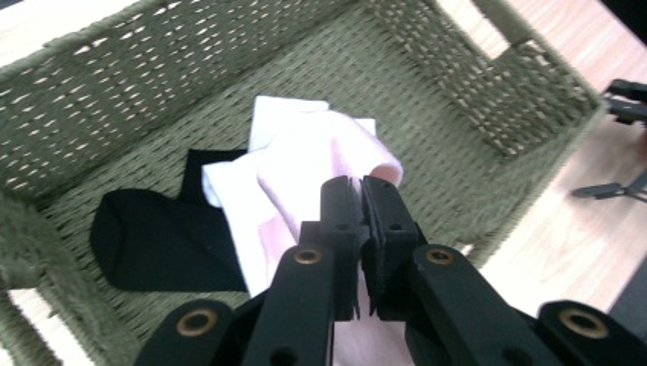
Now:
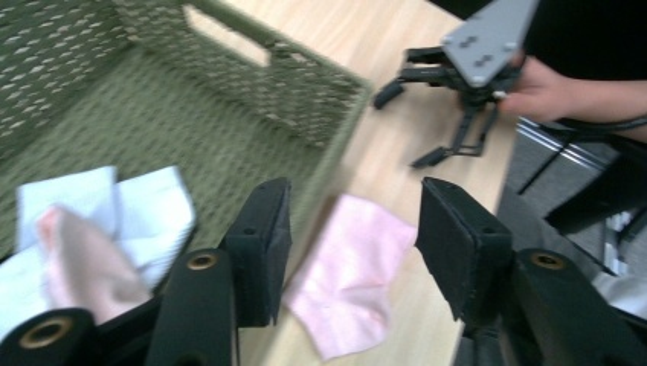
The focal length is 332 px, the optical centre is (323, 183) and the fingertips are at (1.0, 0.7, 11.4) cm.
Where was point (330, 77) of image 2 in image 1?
[568, 87]
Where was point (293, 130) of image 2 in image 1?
[477, 121]
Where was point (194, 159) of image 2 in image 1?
[387, 119]
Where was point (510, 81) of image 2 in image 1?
out of view
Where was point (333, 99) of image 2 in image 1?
[550, 108]
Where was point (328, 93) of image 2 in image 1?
[549, 101]
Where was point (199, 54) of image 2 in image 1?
[422, 26]
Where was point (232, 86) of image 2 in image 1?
[438, 64]
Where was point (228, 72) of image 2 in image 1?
[445, 51]
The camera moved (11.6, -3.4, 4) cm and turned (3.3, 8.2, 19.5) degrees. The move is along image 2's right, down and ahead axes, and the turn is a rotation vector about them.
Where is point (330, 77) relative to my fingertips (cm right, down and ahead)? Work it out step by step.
Same point in image 1: (568, 87)
Lens distortion: small
With the camera's turn undone = (568, 87) rotated by (-3.3, -8.2, -19.5) degrees = (461, 53)
Disparity in x = 461 - 330 = 131 px
Pixels from centre = 461 - 323 = 138 px
Depth = (focal length × move right - pixels from centre × move ahead) / disparity = (332 × 11.6 - 138 × 4) / 131 = (3851.2 - 552) / 131 = 3299.2 / 131 = 25.2 cm
Right of the camera = (x - centre x) × depth / focal length = (330 - 323) × 25.2 / 332 = 0.5 cm
Down from the camera = (y - centre y) × depth / focal length = (77 - 183) × 25.2 / 332 = -8.0 cm
From the fingertips = (right, down, depth) - fingertips = (0.5, -8.0, 25.2) - (1.0, 0.7, 11.4) = (-0.5, -8.7, 13.8) cm
Between the fingers? no
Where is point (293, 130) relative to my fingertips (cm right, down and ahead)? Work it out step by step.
Same point in image 1: (477, 121)
Lens distortion: small
With the camera's turn undone = (477, 121) rotated by (-3.3, -8.2, -19.5) degrees = (398, 106)
Disparity in x = 398 - 293 = 105 px
Pixels from centre = 398 - 323 = 75 px
Depth = (focal length × move right - pixels from centre × move ahead) / disparity = (332 × 11.6 - 75 × 4) / 105 = (3851.2 - 300) / 105 = 3551.2 / 105 = 33.8 cm
Right of the camera = (x - centre x) × depth / focal length = (293 - 323) × 33.8 / 332 = -3.1 cm
Down from the camera = (y - centre y) × depth / focal length = (130 - 183) × 33.8 / 332 = -5.4 cm
From the fingertips = (right, down, depth) - fingertips = (-3.1, -5.4, 33.8) - (1.0, 0.7, 11.4) = (-4.1, -6.1, 22.4) cm
Between the fingers? no
